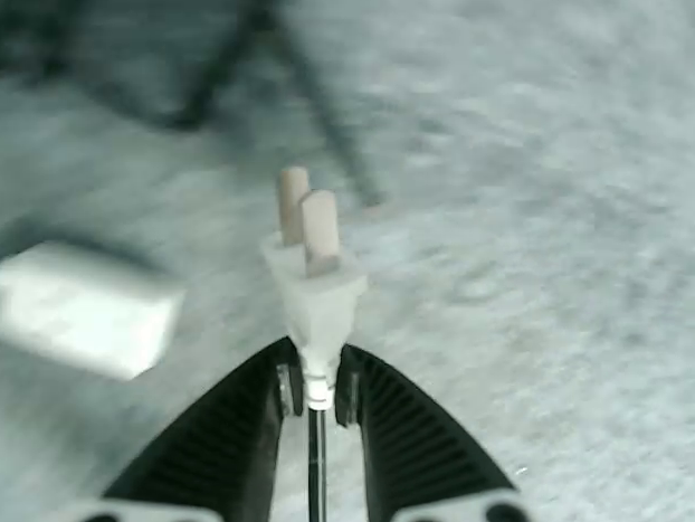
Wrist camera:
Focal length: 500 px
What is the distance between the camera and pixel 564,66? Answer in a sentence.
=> It's 6.1 in away.
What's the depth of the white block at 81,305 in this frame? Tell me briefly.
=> About 6.4 in from the camera.
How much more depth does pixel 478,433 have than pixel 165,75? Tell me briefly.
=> 1.9 in.
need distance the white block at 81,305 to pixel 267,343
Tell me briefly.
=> Best guess: 2.4 in.
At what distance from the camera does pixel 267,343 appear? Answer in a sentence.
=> Its depth is about 7.3 in.
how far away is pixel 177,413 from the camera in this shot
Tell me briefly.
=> Around 7.7 in.
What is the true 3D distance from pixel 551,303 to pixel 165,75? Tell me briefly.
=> roughly 5.9 in
